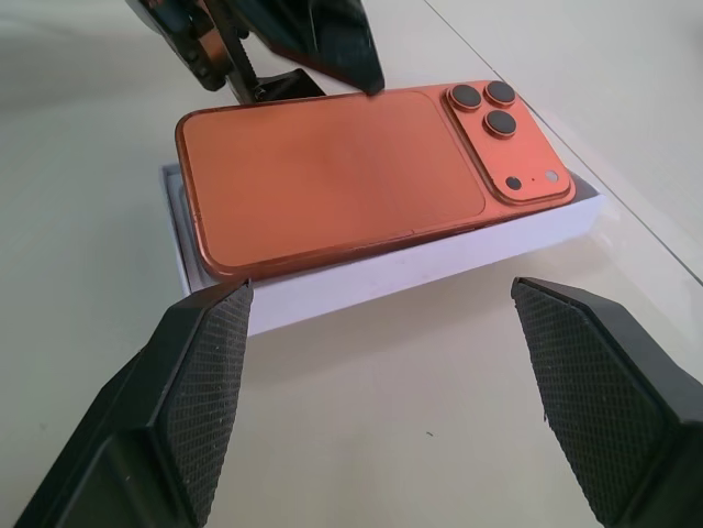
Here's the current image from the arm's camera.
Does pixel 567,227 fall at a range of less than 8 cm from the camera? no
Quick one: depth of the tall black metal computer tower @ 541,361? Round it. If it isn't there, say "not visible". not visible
